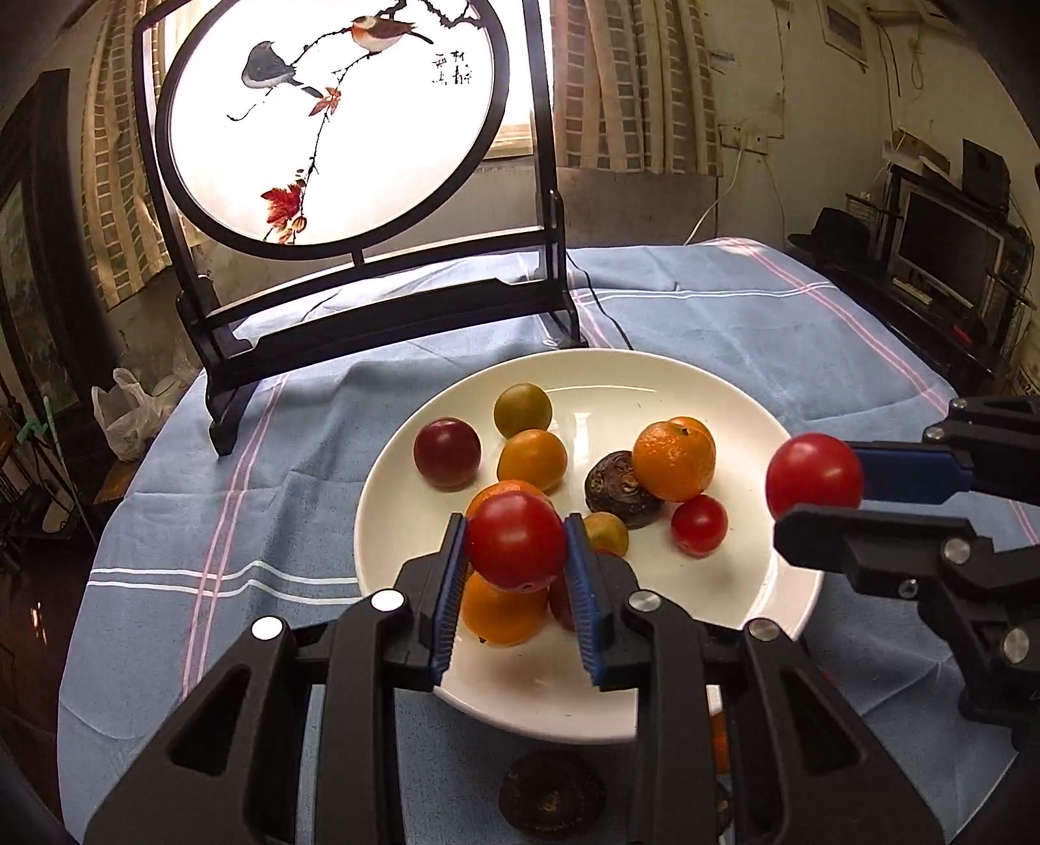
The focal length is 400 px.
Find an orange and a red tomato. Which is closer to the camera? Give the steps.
Orange: pixel (673, 455), depth ≈ 17.7 cm
Red tomato: pixel (514, 535), depth ≈ 10.3 cm
Depths: 10.3 < 17.7
Answer: red tomato
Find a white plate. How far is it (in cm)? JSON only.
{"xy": [532, 688], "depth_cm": 14.5}
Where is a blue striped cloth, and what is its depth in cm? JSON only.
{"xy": [207, 546], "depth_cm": 21.5}
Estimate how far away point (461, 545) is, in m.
0.10
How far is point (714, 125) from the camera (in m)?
0.65
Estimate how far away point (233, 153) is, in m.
0.20
